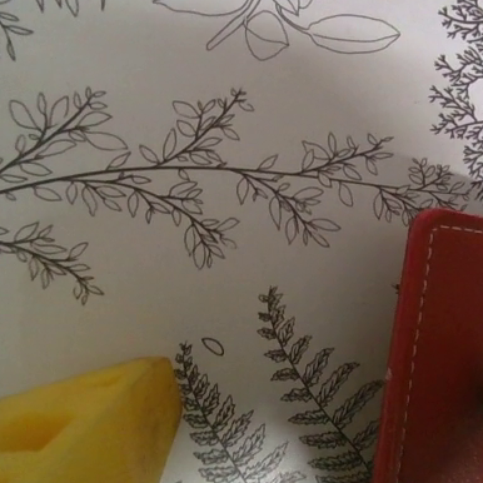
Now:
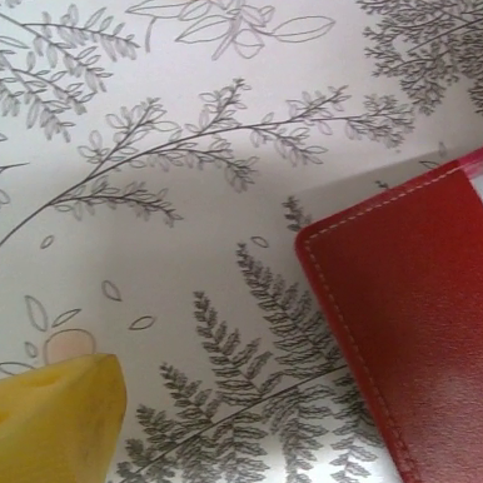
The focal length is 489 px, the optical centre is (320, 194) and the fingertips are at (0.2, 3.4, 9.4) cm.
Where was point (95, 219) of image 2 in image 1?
out of view
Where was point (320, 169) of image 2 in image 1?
[325, 255]
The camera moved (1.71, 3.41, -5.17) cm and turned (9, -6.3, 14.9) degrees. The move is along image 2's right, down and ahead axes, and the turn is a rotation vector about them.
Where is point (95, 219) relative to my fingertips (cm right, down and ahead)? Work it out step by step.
Same point in image 1: out of view, so can't triangulate
Depth ~ 13.7 cm
Right of the camera = (x - centre x) * depth / focal length = (95 - 320) * 13.7 / 489 = -6.3 cm
Down from the camera = (y - centre y) * depth / focal length = (219 - 194) * 13.7 / 489 = 0.7 cm
From the fingertips = (right, down, depth) - fingertips = (-6.3, 0.7, 13.7) - (0.2, 3.4, 9.4) = (-6.5, -2.7, 4.3) cm
Would closing now pinch that exact spot? no
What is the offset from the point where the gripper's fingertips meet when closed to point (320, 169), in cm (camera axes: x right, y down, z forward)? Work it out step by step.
Same point in image 1: (325, 255)
Lens distortion: small
Without the rotation = (325, 255) rotated by (-9, 6.3, -14.9) degrees = (406, 325)
Disparity in y = 325 - 169 = 156 px
Pixels from centre = 325 - 194 = 131 px
Depth = (focal length * move down - pixels from centre * move ahead) / disparity = (489 * 3.41 - 131 * (-5.17)) / 156 = (1667.49 - (-677.27)) / 156 = 2344.76 / 156 = 15.0 cm
Right of the camera = (x - centre x) * depth / focal length = (320 - 320) * 15.0 / 489 = 0.0 cm
Down from the camera = (y - centre y) * depth / focal length = (169 - 194) * 15.0 / 489 = -0.8 cm
From the fingertips = (right, down, depth) - fingertips = (0.0, -0.8, 15.0) - (0.2, 3.4, 9.4) = (-0.2, -4.2, 5.6) cm
Would closing now pinch that exact spot? no
